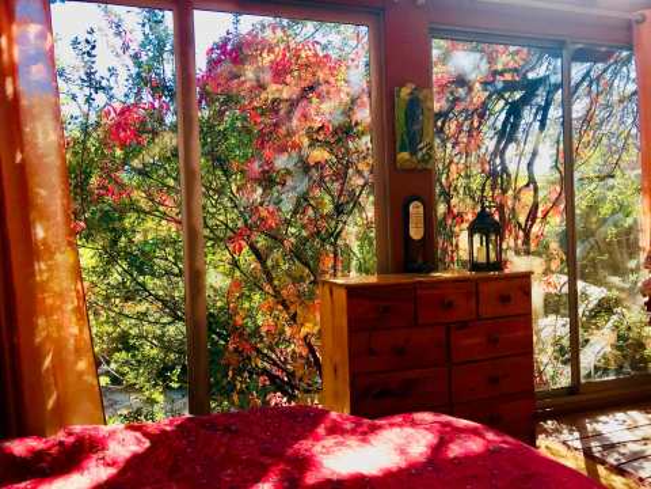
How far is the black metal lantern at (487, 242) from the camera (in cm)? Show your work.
Edge pixels: (484, 205), (485, 271)
Real size ~ 33.7 cm
Size in the image = sqrt((485 - 484)**2 + (271 - 205)**2) = 66 px
Focal length ~ 590 px
Depth = focal length * real size / size in the image = 590 * 33.7 / 66 = 301.3 cm
